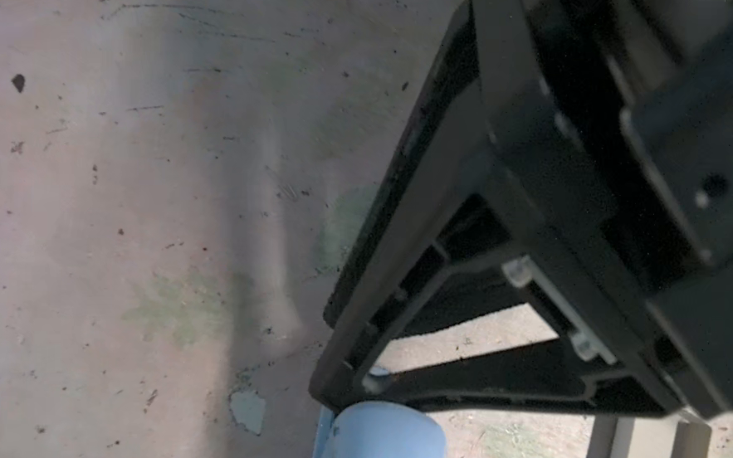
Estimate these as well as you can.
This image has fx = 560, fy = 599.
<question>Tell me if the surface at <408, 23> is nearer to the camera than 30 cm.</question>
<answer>Yes.</answer>
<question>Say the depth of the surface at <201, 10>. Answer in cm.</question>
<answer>~19 cm.</answer>
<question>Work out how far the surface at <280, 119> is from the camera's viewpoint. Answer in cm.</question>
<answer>~18 cm.</answer>
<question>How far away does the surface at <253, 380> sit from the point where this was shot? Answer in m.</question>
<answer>~0.16 m.</answer>
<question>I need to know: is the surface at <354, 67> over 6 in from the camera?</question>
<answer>Yes.</answer>
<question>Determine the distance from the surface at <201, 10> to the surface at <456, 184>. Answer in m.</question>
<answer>~0.12 m.</answer>
